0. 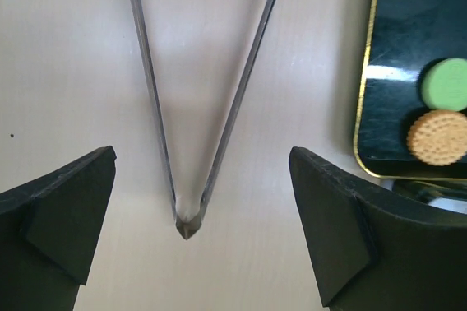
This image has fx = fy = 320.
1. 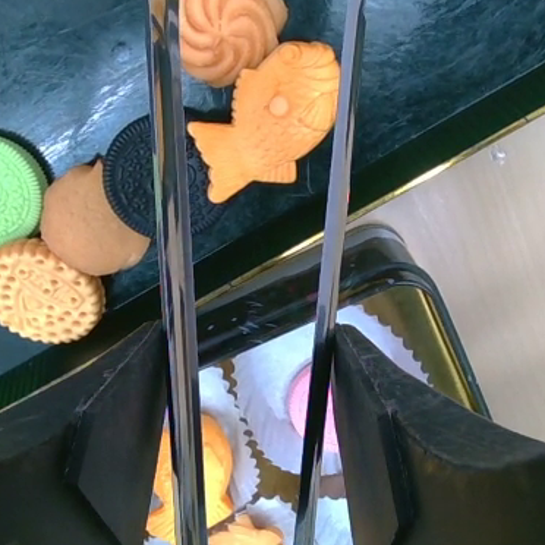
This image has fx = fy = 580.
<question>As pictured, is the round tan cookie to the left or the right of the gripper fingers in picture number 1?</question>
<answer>left</answer>
